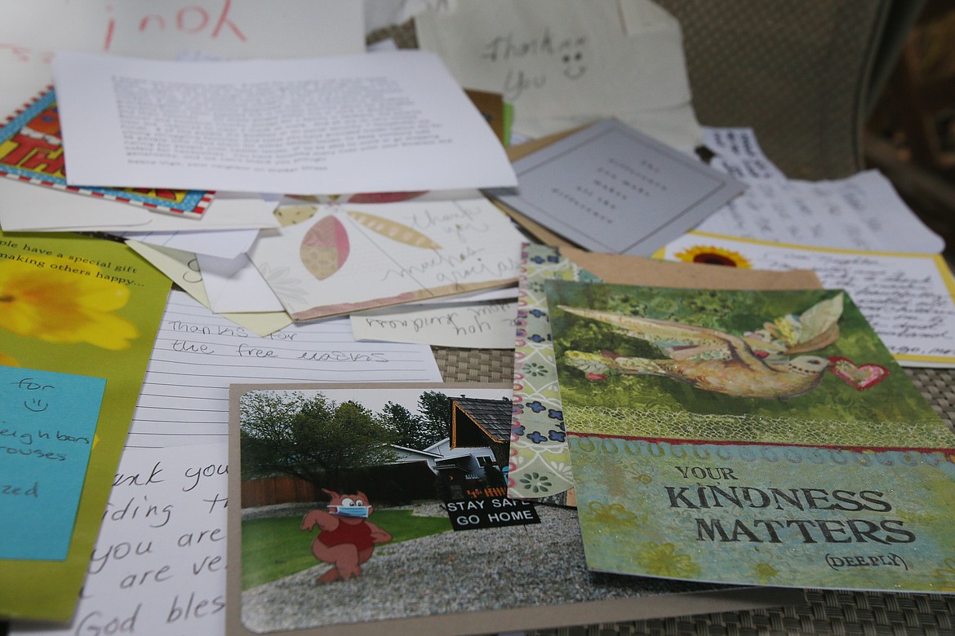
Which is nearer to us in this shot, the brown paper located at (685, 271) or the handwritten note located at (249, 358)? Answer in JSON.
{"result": "handwritten note"}

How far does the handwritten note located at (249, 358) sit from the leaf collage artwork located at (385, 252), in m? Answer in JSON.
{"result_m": 0.088}

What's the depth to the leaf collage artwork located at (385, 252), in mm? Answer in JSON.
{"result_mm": 461}

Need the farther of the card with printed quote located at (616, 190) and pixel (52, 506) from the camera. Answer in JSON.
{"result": "card with printed quote located at (616, 190)"}

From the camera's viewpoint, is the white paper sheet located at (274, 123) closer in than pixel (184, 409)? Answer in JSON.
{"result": false}

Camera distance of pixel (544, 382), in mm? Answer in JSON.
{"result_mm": 408}

